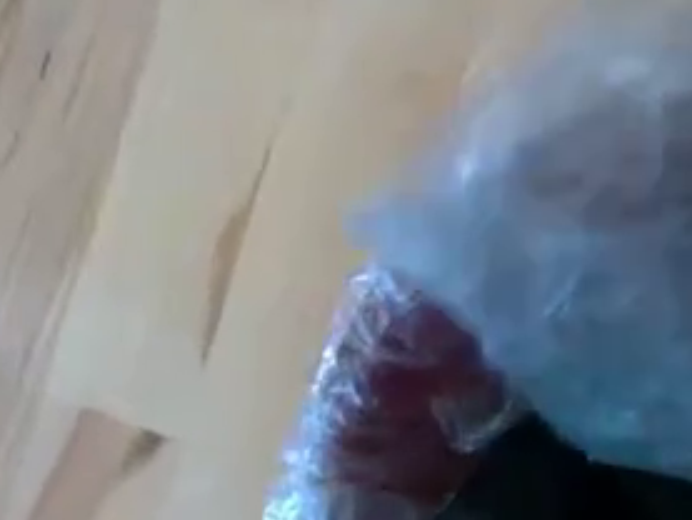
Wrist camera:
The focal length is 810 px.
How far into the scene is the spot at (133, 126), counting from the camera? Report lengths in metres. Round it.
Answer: 0.22 meters
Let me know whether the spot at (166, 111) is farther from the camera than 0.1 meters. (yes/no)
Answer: Yes
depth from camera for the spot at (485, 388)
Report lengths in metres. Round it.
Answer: 0.10 meters
